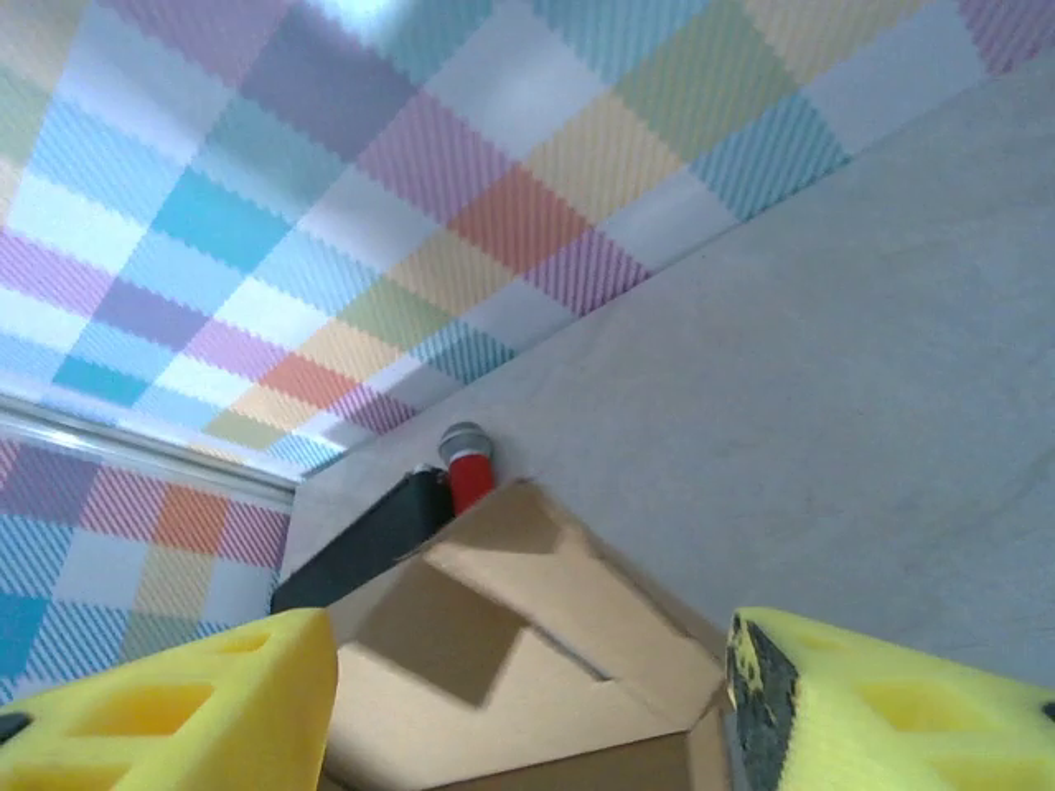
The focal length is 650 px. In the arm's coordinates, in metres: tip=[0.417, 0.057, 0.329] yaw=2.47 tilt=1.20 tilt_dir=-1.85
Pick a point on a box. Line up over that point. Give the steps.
Box: pixel (482, 666)
Spot straight below the gripper: (1037, 759)
Error right in the image ≈ -0.136 m
Error up in the image ≈ 0.030 m
Image right, in the arm's axes = (cos(yaw), sin(yaw)) = (cos(2.47), sin(2.47)) = (-0.783, 0.622)
Image up, in the arm's axes = (-sin(yaw), cos(yaw)) = (-0.622, -0.783)
Move = error right × image right + error up × image up = -0.136 × (-0.783, 0.622) + 0.030 × (-0.622, -0.783) = (0.088, -0.108) m
Target = tip + move = (0.417, 0.057) + (0.088, -0.108) = (0.505, -0.051) m
Length of the move = √(0.088² + (-0.108)²) = 0.139 m
Lined up to begin with (within 0.02 m)? 0.139 ≥ 0.02, so no
